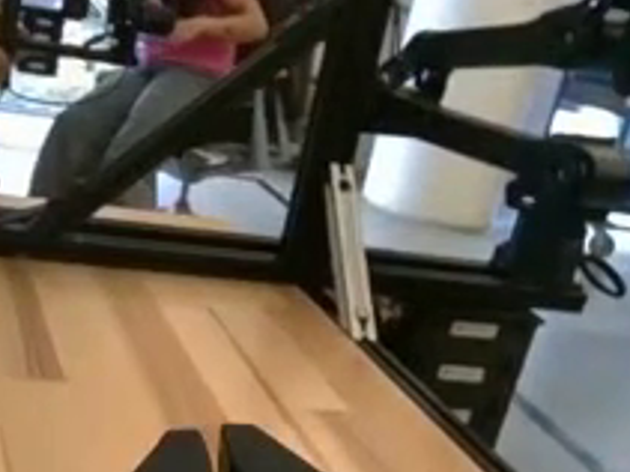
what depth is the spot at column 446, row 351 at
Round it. Roughly 35 inches from the viewpoint.
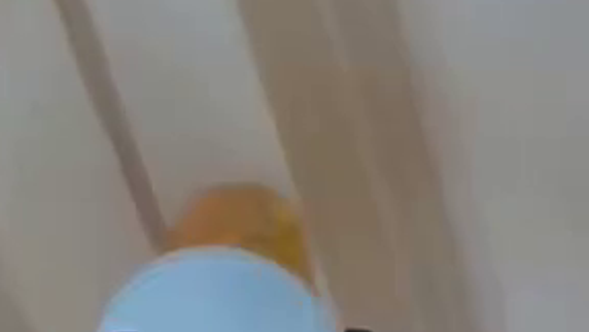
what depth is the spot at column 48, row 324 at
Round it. Roughly 8 inches from the viewpoint.
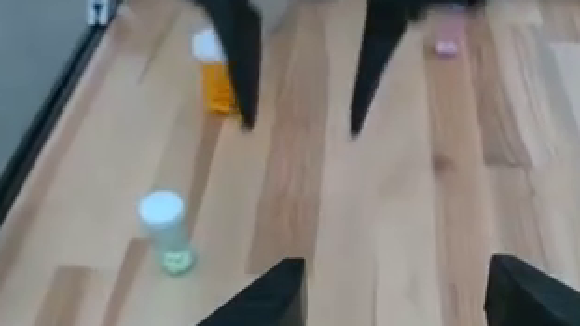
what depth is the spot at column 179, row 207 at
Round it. Roughly 15 inches from the viewpoint.
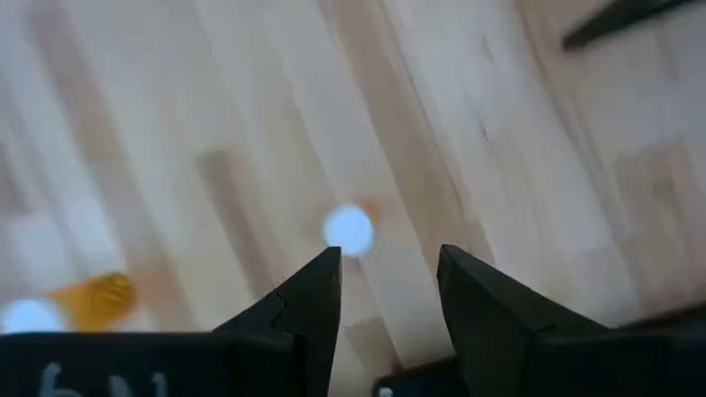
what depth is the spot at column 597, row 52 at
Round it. Roughly 9 inches from the viewpoint.
